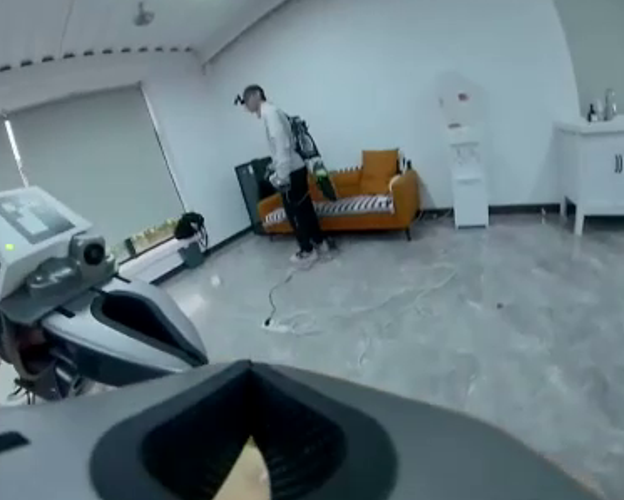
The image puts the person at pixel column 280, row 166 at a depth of 198 cm.
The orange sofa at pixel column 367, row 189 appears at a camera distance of 265 cm.
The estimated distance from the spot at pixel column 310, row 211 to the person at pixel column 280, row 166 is 52 cm.
